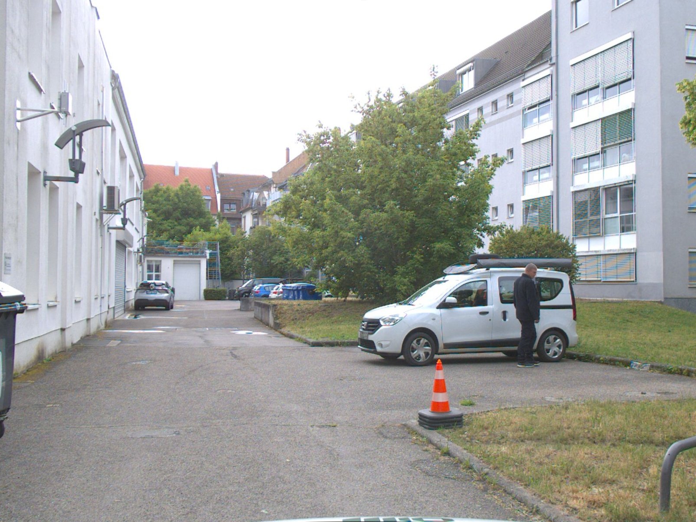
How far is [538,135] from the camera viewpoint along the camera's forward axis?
125 ft

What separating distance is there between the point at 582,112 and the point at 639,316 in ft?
44.9

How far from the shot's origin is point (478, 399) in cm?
879

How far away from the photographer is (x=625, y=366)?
12.8 metres

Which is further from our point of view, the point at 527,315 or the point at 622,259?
the point at 622,259

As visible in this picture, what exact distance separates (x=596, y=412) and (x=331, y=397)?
10.9 ft

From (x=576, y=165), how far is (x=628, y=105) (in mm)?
4393

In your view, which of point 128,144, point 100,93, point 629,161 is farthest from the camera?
point 128,144

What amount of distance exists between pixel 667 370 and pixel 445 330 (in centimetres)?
380

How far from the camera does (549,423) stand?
665 centimetres

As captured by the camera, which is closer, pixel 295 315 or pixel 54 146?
pixel 54 146

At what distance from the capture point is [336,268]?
25075 millimetres

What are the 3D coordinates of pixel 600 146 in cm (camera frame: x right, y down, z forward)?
(1203, -518, 3322)

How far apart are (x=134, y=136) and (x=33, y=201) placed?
23.4 meters

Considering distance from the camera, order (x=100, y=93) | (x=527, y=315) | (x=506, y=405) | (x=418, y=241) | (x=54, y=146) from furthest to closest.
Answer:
(x=418, y=241) → (x=100, y=93) → (x=54, y=146) → (x=527, y=315) → (x=506, y=405)

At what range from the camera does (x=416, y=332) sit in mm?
13061

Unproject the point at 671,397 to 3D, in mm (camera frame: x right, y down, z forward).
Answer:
(4100, 1649, 8828)

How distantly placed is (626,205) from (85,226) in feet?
83.2

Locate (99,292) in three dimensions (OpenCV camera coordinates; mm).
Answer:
(-7728, 925, 22013)

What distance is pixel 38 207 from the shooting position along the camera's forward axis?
12.5 metres

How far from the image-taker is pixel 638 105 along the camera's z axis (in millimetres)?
30920

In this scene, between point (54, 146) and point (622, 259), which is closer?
point (54, 146)

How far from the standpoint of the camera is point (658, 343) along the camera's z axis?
55.8 feet
